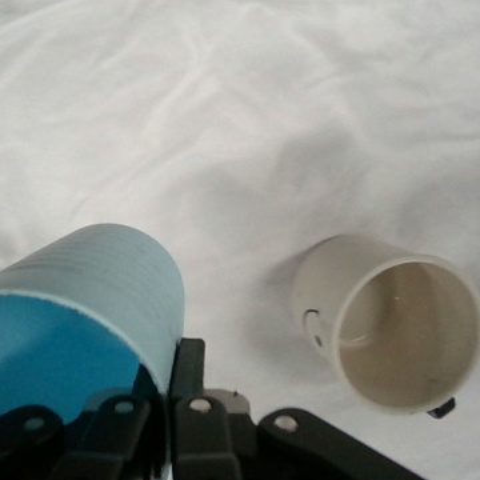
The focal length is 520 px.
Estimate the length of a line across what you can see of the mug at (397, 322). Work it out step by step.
Physical span ≈ 12.0 cm
Edge pixels: (316, 245), (462, 383)
Span in the image = √((462 - 316)² + (383 - 245)²) = 201 px
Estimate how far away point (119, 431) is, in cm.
10.8
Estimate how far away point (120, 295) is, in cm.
13.8
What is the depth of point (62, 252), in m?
0.15
